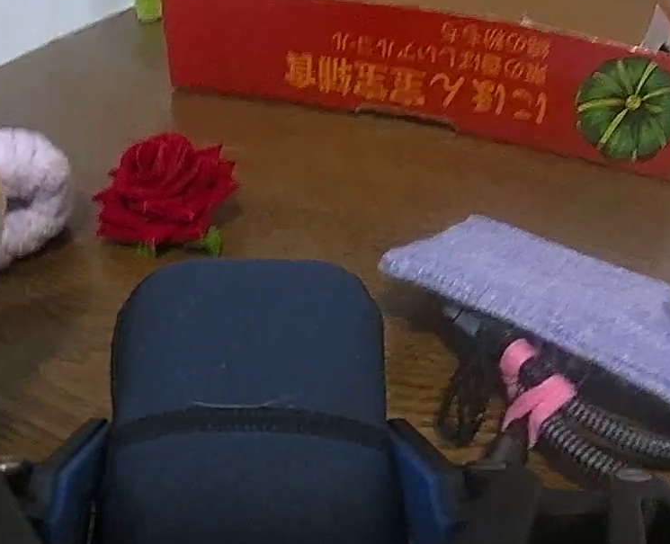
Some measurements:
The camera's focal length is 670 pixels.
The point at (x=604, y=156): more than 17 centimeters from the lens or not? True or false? True.
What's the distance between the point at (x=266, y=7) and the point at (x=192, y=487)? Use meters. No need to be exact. About 0.32 meters.
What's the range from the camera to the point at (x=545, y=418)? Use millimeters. About 176 millimeters.
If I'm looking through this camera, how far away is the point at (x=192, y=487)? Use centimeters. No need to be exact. About 11 centimeters.
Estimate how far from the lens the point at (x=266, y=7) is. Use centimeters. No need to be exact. About 37 centimeters.
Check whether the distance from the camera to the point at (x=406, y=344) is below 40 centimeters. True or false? True.
